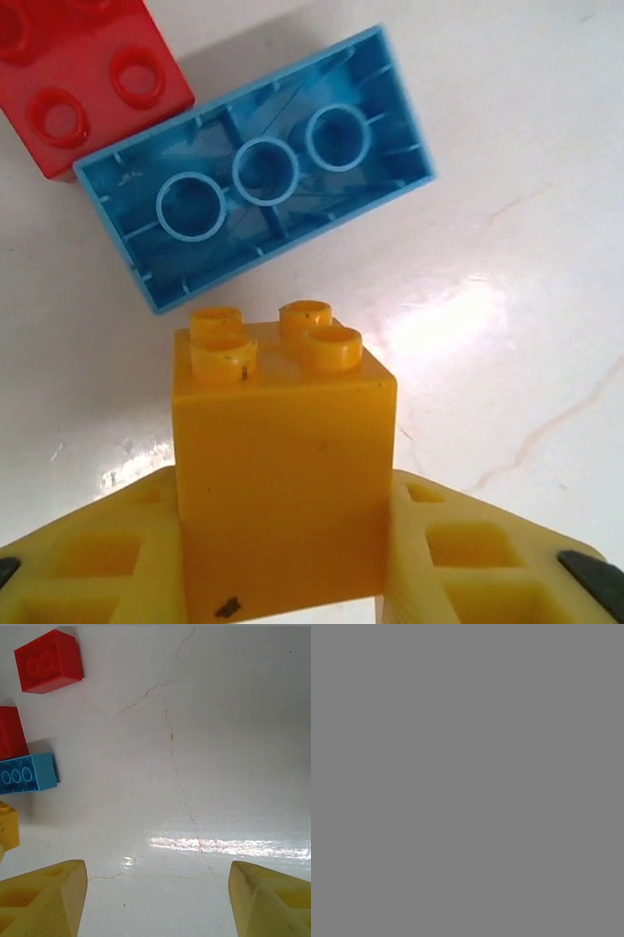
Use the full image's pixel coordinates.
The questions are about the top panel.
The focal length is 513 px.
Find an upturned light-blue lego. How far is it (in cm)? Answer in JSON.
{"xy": [253, 169], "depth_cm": 10.0}
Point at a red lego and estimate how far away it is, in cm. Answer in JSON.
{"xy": [59, 70], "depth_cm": 8.9}
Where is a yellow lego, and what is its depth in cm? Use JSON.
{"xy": [287, 443], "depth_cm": 7.1}
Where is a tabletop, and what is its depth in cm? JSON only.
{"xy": [537, 260], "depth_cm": 14.1}
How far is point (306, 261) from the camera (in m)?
0.13
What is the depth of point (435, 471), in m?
0.15
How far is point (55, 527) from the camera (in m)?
0.07
